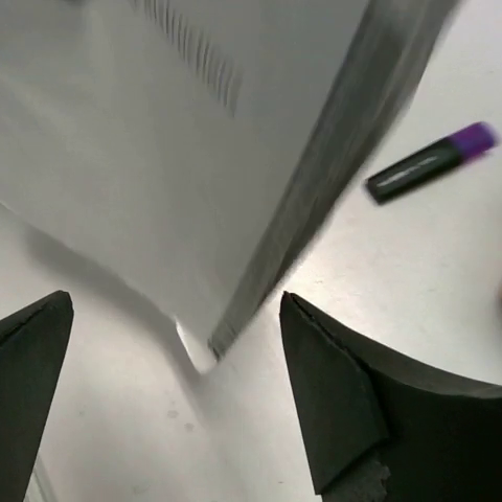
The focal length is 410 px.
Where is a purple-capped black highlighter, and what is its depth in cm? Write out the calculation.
Location: (449, 152)
Opposite edges: (369, 192), (492, 131)
Span in the image = √((492 − 369)² + (192 − 131)²) = 137 px
Physical span ≈ 10.8 cm
Distance = focal length × physical span / span in the image = 410 × 10.8 / 137 = 32.3 cm
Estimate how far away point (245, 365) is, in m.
0.302
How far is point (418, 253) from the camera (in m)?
0.313
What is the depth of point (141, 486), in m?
0.283
